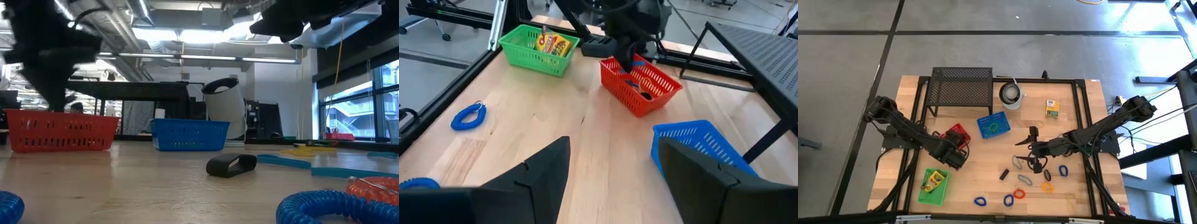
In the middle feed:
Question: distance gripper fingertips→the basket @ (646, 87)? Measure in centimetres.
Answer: 39.2 centimetres

